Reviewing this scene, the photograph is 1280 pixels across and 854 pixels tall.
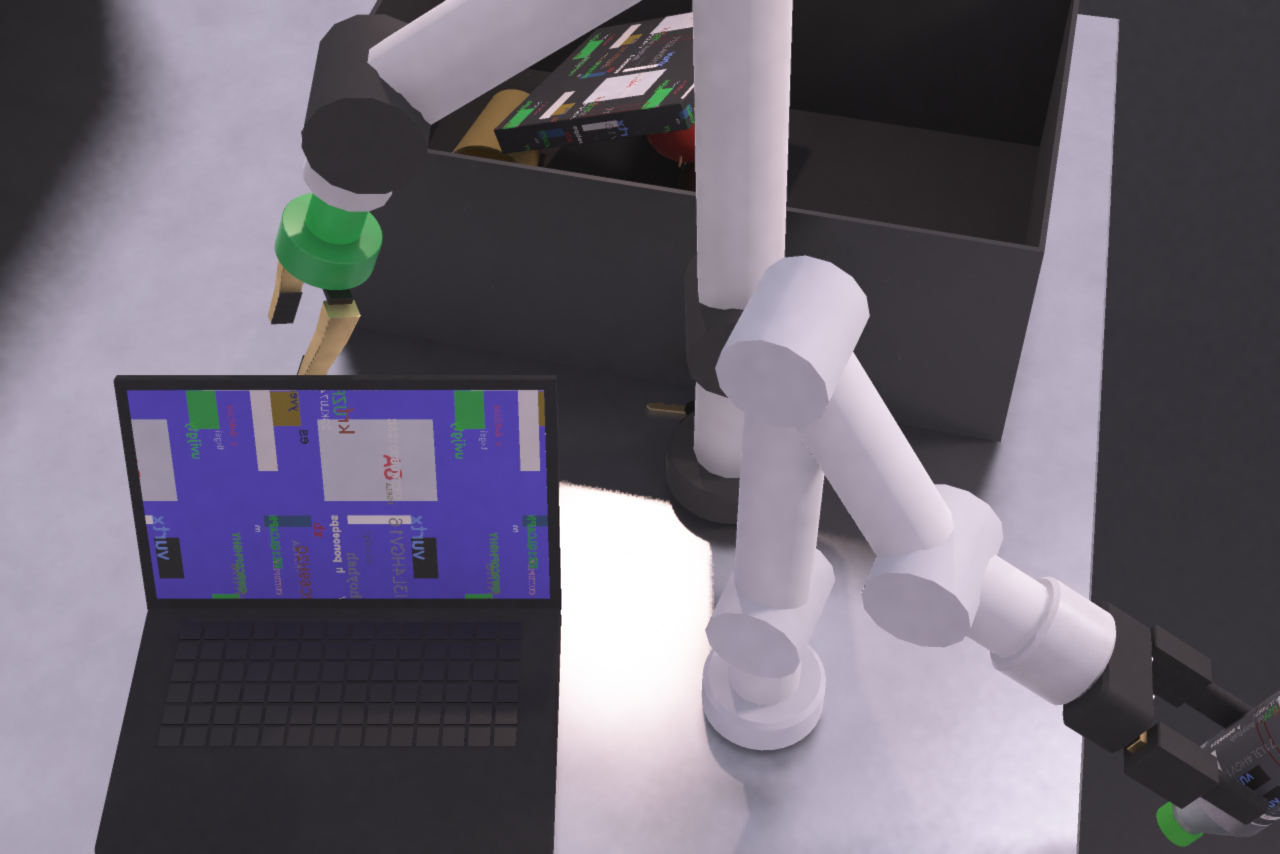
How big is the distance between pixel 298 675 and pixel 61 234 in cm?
58.3

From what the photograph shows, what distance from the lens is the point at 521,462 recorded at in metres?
1.331

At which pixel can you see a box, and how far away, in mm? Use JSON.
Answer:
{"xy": [611, 89], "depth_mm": 1584}

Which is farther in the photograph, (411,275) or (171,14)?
(171,14)

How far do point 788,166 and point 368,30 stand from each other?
2.117 feet

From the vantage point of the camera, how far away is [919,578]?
42.25 inches

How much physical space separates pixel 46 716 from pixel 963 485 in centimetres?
75.0

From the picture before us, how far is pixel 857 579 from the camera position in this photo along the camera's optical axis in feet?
4.666

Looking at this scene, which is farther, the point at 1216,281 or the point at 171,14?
the point at 1216,281

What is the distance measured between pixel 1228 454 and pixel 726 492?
1.169m

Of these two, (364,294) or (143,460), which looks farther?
(364,294)

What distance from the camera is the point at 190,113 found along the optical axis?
1.811 meters

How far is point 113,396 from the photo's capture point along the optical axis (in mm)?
1554

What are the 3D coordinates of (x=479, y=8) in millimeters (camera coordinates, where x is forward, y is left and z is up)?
(1127, 102, 265)

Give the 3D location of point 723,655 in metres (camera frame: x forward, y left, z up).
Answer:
(1.255, -0.059, -0.161)

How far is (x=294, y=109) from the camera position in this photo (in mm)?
1815

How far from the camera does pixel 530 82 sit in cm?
183.9

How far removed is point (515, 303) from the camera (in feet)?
5.041
